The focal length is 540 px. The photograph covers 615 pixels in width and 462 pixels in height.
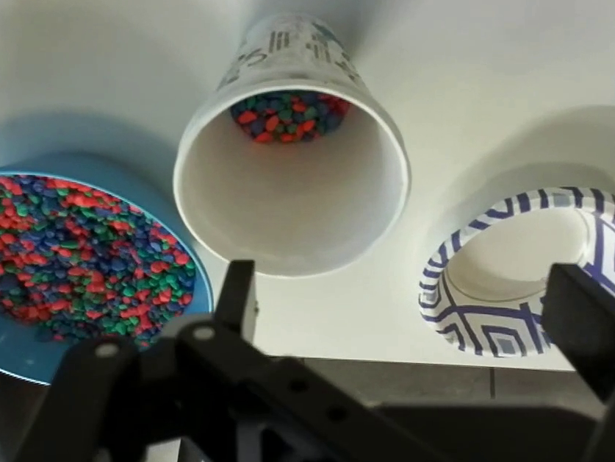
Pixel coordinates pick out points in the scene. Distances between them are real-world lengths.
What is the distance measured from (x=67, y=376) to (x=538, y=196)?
0.287 m

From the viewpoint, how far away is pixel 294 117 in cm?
28.4

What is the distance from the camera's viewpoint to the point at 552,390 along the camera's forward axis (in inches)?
71.90

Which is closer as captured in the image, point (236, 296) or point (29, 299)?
point (236, 296)

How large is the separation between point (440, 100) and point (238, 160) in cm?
12.8

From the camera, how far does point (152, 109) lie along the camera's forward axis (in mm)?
312

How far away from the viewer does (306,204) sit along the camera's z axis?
0.257m

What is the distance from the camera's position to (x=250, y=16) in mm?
281

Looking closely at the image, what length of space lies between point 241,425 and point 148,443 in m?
0.031

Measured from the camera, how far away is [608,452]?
0.075m

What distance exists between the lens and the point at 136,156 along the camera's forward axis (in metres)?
0.331

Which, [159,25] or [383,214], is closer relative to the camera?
[383,214]

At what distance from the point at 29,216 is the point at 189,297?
0.106m

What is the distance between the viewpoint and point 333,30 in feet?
0.942

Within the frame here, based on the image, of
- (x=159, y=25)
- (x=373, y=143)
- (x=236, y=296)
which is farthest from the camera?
(x=159, y=25)

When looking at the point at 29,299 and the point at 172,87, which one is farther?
the point at 29,299

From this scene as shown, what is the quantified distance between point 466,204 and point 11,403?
0.971 m

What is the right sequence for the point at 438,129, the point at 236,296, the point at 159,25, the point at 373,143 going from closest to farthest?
1. the point at 236,296
2. the point at 373,143
3. the point at 159,25
4. the point at 438,129

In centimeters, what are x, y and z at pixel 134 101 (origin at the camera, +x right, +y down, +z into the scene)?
(-10.0, -7.5, 30.8)

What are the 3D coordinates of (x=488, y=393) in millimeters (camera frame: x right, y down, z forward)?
(594, 534, 1786)

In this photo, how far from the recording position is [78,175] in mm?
273

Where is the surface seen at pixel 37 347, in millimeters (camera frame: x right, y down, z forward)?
(-184, 80, 365)

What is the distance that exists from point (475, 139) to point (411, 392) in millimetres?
1601
